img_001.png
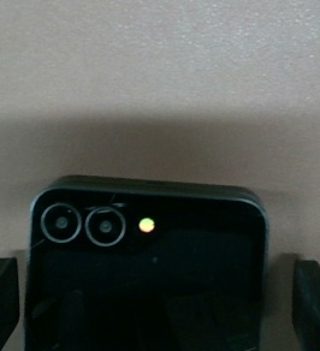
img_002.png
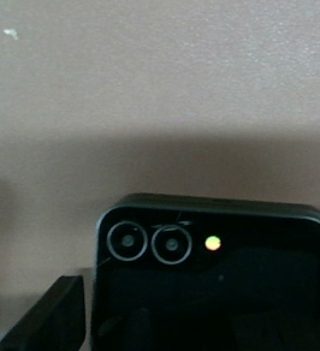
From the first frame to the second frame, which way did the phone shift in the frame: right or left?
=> right
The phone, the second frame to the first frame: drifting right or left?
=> left
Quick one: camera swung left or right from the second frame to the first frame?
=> right
